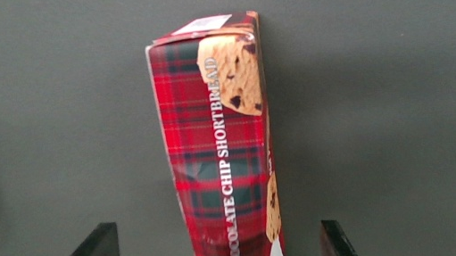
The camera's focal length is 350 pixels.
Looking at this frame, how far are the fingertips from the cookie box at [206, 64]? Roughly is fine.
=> 3 in
